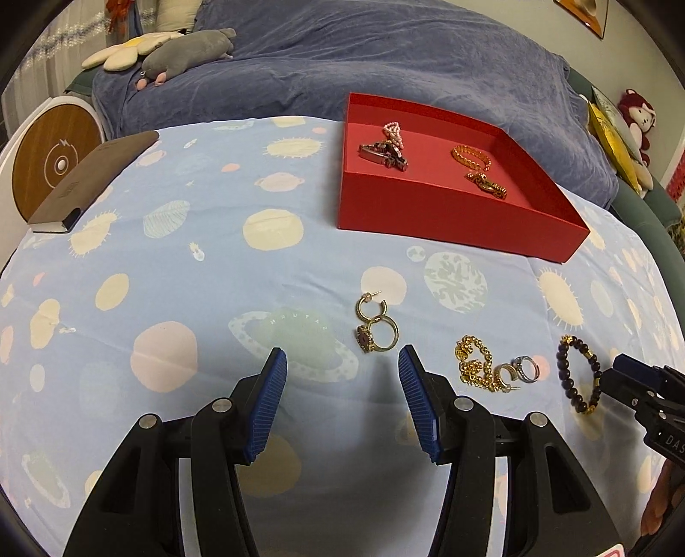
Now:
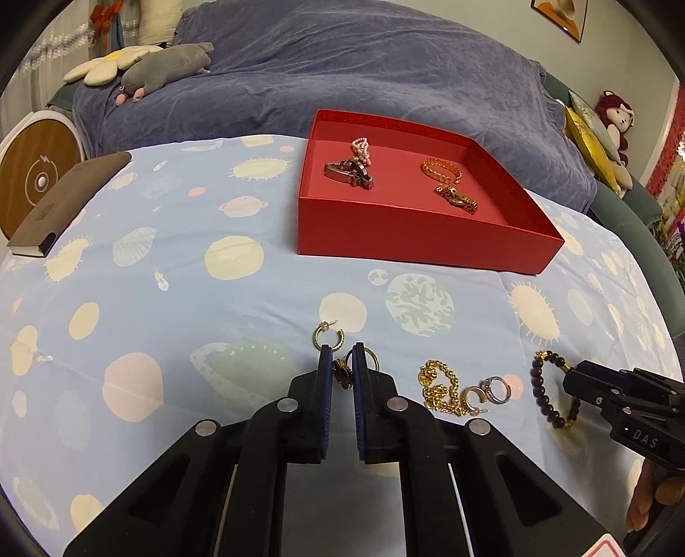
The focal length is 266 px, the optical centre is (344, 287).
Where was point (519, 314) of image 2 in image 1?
[547, 299]
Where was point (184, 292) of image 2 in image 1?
[222, 262]
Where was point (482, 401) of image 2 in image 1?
[513, 378]
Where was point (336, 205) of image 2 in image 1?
[379, 181]
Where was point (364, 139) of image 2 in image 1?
[396, 124]
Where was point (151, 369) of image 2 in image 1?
[185, 337]
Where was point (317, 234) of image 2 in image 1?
[358, 209]
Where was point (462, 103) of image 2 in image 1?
[486, 94]
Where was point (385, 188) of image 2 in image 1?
[419, 171]
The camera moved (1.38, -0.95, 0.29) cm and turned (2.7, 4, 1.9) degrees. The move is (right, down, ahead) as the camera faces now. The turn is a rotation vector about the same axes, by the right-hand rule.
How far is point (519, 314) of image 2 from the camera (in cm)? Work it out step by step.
Match in image 1: (547, 299)
Lens distortion: too large to triangulate
Estimated depth ≈ 18.6 cm
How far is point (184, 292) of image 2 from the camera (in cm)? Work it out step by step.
Match in image 1: (222, 262)
Lens distortion: too large to triangulate
Estimated depth ≈ 15.6 cm
